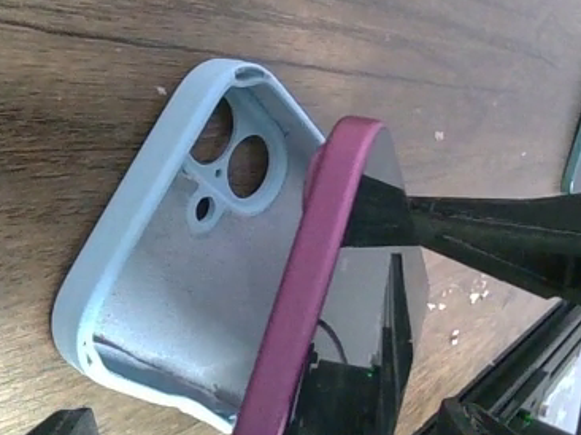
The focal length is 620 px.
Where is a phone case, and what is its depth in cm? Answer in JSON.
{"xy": [170, 286], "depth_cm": 14.4}
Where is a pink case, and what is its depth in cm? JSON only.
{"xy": [337, 170], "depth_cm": 10.4}
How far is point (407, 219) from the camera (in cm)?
14.2
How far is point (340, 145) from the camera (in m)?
0.106
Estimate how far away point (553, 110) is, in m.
0.379
